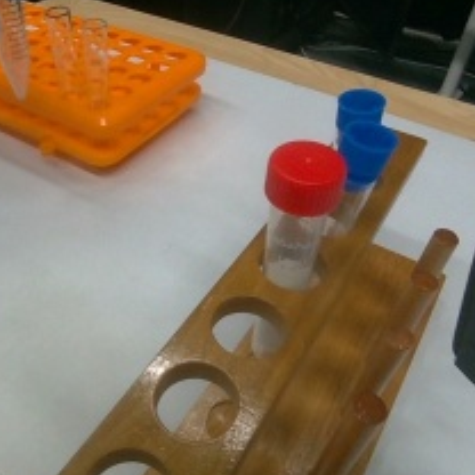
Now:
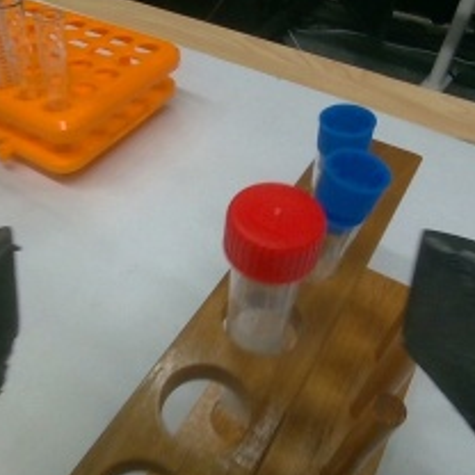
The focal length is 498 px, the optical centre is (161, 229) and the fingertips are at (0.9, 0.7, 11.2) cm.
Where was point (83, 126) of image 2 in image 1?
[120, 124]
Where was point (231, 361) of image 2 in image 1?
[267, 294]
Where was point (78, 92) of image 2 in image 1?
[114, 94]
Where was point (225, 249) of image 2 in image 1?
[266, 192]
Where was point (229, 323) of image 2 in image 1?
[265, 265]
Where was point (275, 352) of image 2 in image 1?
[302, 287]
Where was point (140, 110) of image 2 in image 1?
[169, 112]
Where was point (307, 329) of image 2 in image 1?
[327, 273]
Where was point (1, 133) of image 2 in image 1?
[44, 131]
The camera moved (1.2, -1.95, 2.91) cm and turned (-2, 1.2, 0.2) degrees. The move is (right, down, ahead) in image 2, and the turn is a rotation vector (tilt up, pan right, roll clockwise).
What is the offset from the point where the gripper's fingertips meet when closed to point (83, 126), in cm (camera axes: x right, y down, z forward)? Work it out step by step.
Same point in image 1: (120, 124)
Lens distortion: small
With the camera's turn undone = (120, 124) rotated by (2, -1.2, -0.2) degrees = (109, 106)
Disparity in x = 109 - 83 = 26 px
Pixels from centre = 109 - 161 = -52 px
Depth = (focal length * move right - pixels from centre * move ahead) / disparity = (498 * 1.2 - (-52) * 2.91) / 26 = (597.6 - (-151.32)) / 26 = 748.92 / 26 = 28.8 cm
Right of the camera = (x - centre x) * depth / focal length = (83 - 161) * 28.8 / 498 = -4.5 cm
Down from the camera = (y - centre y) * depth / focal length = (126 - 229) * 28.8 / 498 = -6.0 cm
Offset = (right, down, depth) - fingertips = (-4.5, -6.0, 28.8) - (0.9, 0.7, 11.2) = (-5.4, -6.7, 17.6) cm
If I closed now, would that point be between the fingertips? no
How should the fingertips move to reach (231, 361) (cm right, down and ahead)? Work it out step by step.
Same point in image 1: (267, 294)
Lens distortion: small
With the camera's turn undone = (267, 294) rotated by (2, -1.2, -0.2) degrees = (256, 276)
Disparity in y = 276 - 361 = -85 px
Pixels from centre = 276 - 229 = 47 px
Depth = (focal length * move down - pixels from centre * move ahead) / disparity = (498 * (-1.95) - 47 * 2.91) / (-85) = (-971.1 - 136.77) / (-85) = -1107.87 / (-85) = 13.0 cm
Right of the camera = (x - centre x) * depth / focal length = (231 - 161) * 13.0 / 498 = 1.8 cm
Down from the camera = (y - centre y) * depth / focal length = (361 - 229) * 13.0 / 498 = 3.4 cm
Offset = (right, down, depth) - fingertips = (1.8, 3.4, 13.0) - (0.9, 0.7, 11.2) = (0.9, 2.7, 1.8) cm
If I closed now, would that point be between the fingertips? no
